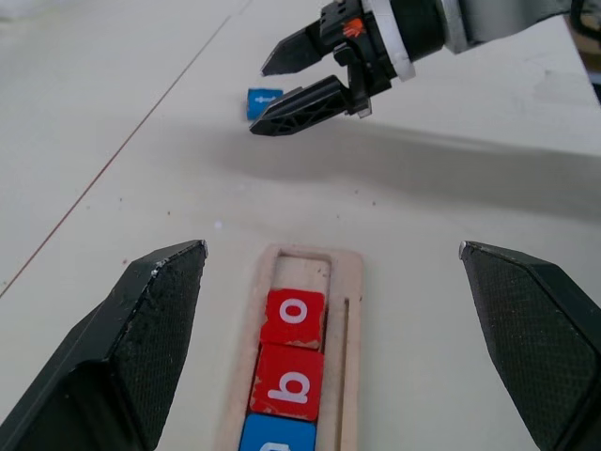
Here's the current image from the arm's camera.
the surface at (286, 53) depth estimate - 262 millimetres
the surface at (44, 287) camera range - 210 millimetres
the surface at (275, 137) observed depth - 284 millimetres
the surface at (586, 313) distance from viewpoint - 64 millimetres
